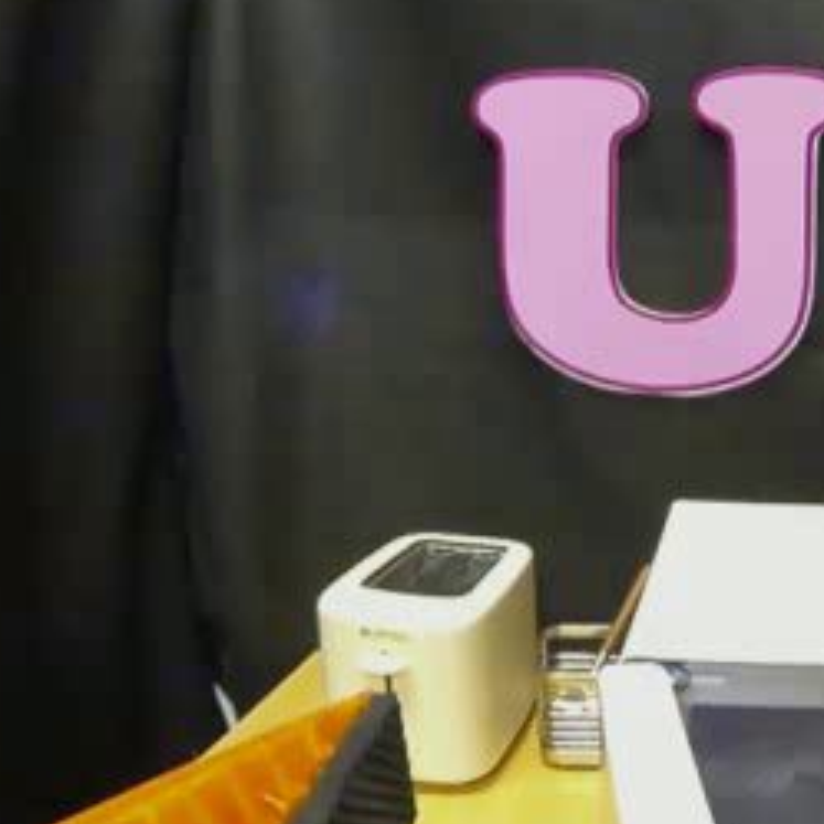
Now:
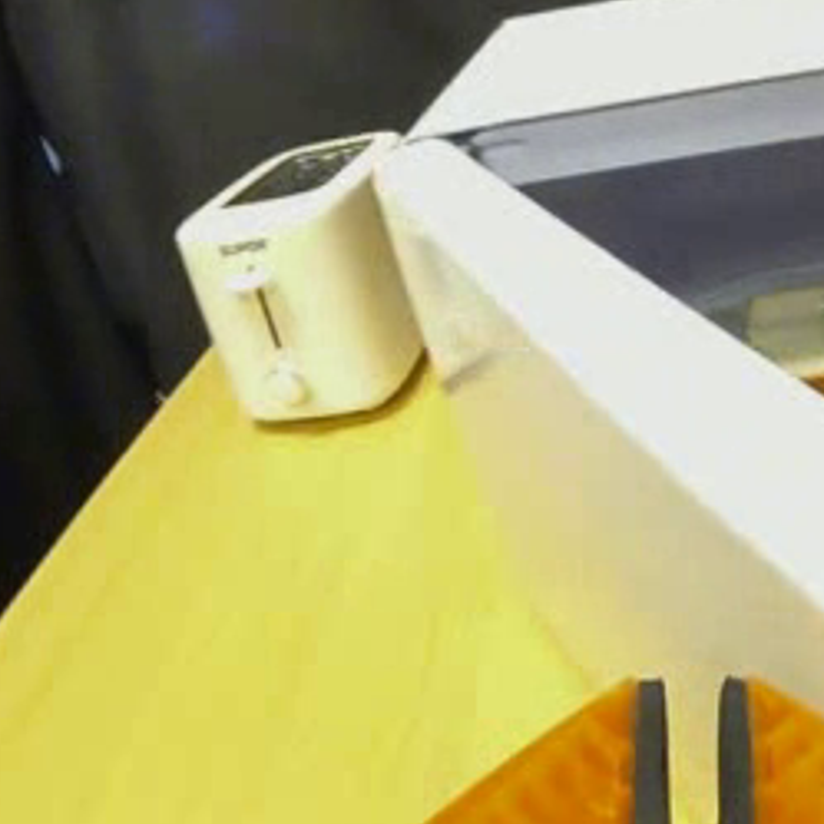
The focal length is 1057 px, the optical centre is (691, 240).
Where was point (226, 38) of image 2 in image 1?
[382, 407]
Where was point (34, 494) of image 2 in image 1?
[73, 759]
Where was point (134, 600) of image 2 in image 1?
out of view
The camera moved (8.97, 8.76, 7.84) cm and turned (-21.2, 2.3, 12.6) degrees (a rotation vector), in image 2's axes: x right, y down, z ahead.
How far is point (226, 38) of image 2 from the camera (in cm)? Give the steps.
Match in image 1: (382, 407)
Lens distortion: too large to triangulate
Depth ≈ 83.1 cm
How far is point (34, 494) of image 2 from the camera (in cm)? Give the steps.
Match in image 1: (73, 759)
Lens distortion: too large to triangulate
Depth ≈ 75.6 cm
